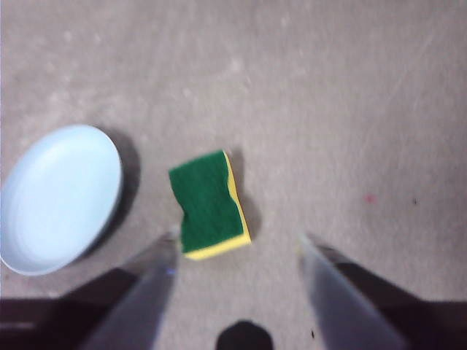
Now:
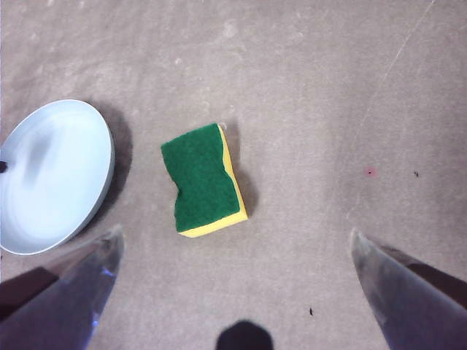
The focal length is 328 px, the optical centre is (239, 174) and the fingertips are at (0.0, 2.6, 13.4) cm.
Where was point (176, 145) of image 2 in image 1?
[184, 170]
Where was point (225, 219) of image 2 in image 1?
[229, 242]
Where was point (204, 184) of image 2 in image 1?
[210, 208]
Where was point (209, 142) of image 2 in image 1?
[215, 168]
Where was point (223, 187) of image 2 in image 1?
[228, 211]
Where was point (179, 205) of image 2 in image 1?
[185, 228]
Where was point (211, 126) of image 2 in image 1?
[217, 153]
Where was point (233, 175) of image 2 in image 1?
[237, 200]
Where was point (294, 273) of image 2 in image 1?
[296, 297]
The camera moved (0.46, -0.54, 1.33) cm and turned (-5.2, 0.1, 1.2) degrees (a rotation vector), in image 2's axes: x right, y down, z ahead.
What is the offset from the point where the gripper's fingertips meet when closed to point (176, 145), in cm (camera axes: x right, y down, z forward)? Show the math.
Same point in image 1: (184, 170)
Lens distortion: small
Without the rotation = (184, 170) rotated by (5.2, -0.1, -1.2) degrees = (183, 141)
Disparity in x = 183 − 176 = 7 px, too small to triangulate
Estimated depth ≈ 33.8 cm
Right of the camera = (x − centre x) × depth ÷ focal length = (176 − 239) × 33.8 ÷ 328 = -6.5 cm
Down from the camera = (y − centre y) × depth ÷ focal length = (145 − 174) × 33.8 ÷ 328 = -3.0 cm
From the fingertips = (right, down, depth) − fingertips = (-6.5, -3.0, 33.8) − (0.0, 2.6, 13.4) = (-6.5, -5.6, 20.4) cm
Would the fingertips close on that exact spot? no
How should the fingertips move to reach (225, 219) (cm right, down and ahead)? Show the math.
Same point in image 1: (229, 242)
Lens distortion: small
Without the rotation = (229, 242) rotated by (5.2, -0.1, -1.2) degrees = (230, 212)
Disparity in y = 212 − 219 = -7 px, too small to triangulate
Estimated depth ≈ 30.7 cm
Right of the camera = (x − centre x) × depth ÷ focal length = (225 − 239) × 30.7 ÷ 328 = -1.3 cm
Down from the camera = (y − centre y) × depth ÷ focal length = (219 − 174) × 30.7 ÷ 328 = 4.2 cm
From the fingertips = (right, down, depth) − fingertips = (-1.3, 4.2, 30.7) − (0.0, 2.6, 13.4) = (-1.3, 1.6, 17.3) cm
Would the fingertips close on that exact spot? no
